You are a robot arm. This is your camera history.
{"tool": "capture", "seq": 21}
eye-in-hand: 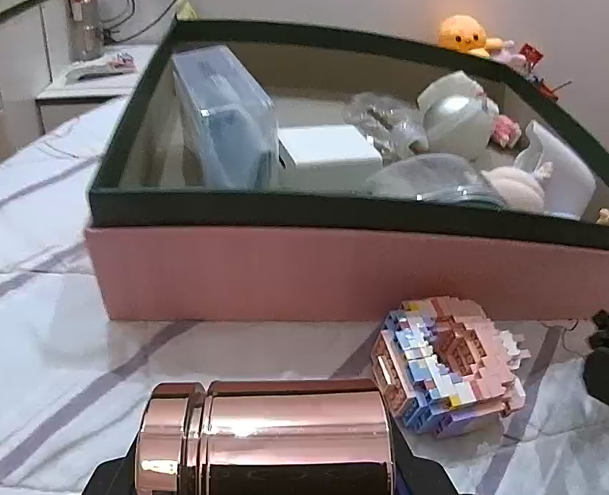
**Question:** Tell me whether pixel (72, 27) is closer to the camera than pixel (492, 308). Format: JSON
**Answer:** {"value": false}

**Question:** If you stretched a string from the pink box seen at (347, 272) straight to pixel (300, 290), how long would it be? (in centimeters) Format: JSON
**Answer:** {"value_cm": 1.8}

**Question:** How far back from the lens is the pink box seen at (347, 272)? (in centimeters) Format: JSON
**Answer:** {"value_cm": 15.7}

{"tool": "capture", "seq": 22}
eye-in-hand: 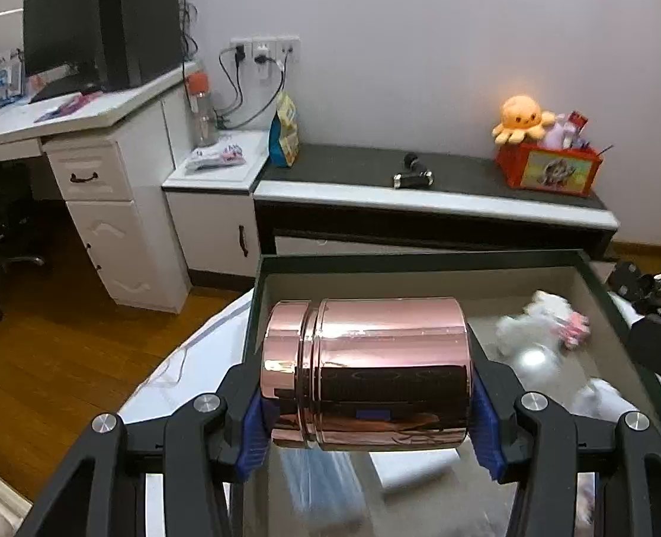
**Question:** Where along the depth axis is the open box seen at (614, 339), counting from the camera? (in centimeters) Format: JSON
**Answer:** {"value_cm": 22.2}

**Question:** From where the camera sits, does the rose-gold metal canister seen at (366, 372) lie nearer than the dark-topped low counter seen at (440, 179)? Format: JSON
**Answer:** {"value": true}

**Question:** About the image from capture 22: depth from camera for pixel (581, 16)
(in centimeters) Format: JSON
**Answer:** {"value_cm": 78.5}

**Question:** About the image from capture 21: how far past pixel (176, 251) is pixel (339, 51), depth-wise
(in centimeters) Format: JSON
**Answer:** {"value_cm": 18.1}

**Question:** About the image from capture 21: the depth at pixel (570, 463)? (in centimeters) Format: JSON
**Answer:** {"value_cm": 13.7}

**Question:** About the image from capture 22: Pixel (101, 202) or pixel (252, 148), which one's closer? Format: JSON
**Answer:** {"value": "pixel (101, 202)"}

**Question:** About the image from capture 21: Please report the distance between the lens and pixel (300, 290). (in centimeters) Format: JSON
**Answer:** {"value_cm": 16.0}

